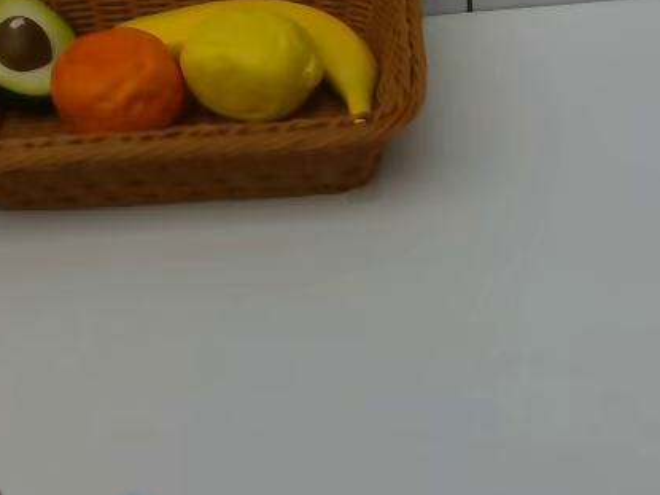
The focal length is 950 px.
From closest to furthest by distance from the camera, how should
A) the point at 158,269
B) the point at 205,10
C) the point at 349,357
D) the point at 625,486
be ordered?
the point at 625,486 → the point at 349,357 → the point at 158,269 → the point at 205,10

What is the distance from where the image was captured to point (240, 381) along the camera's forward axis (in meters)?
0.47

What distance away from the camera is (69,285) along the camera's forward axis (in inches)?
20.87

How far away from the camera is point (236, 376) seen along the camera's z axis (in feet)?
1.55

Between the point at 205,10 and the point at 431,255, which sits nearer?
the point at 431,255

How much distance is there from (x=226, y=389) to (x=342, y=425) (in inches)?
2.47

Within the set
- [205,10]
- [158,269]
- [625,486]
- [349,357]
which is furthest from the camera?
[205,10]

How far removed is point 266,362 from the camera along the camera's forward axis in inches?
18.75

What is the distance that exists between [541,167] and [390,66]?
0.11m

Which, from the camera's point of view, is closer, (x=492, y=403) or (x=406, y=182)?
(x=492, y=403)

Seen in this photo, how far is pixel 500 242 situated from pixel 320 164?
0.350 ft

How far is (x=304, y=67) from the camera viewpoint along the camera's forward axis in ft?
1.82

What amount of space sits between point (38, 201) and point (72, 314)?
84 millimetres

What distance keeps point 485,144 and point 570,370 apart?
175mm

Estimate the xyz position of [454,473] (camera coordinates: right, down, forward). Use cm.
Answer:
(5.5, 10.0, 41.8)

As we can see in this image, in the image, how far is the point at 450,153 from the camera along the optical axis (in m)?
0.57

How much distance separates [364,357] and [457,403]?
0.174 feet

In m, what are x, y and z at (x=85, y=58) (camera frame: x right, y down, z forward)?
(-0.139, -0.107, 0.558)

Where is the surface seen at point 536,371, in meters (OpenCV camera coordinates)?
(0.099, 0.059, 0.452)

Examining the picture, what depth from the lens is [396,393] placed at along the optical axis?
0.45 m

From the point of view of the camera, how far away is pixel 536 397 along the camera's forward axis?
0.44 m

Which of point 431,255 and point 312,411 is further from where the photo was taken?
point 431,255

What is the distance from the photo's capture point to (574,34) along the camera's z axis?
0.65 m
